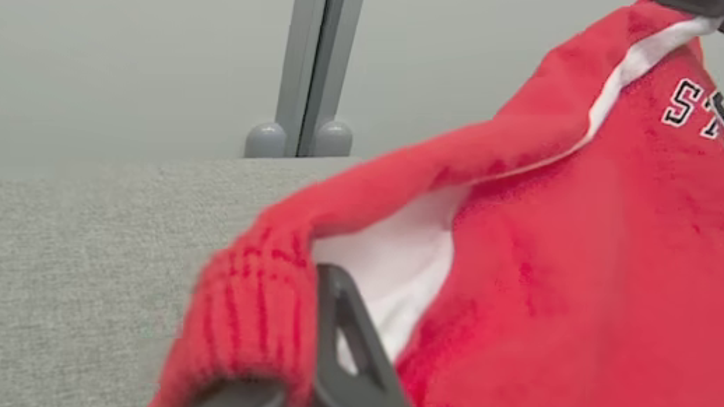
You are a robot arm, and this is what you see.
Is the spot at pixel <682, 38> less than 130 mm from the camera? No.
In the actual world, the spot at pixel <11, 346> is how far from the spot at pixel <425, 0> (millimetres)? Approx. 503 mm.
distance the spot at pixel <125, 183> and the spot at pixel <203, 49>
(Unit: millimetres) Approx. 293 mm.
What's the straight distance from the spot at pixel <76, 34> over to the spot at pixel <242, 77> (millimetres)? Approx. 140 mm.
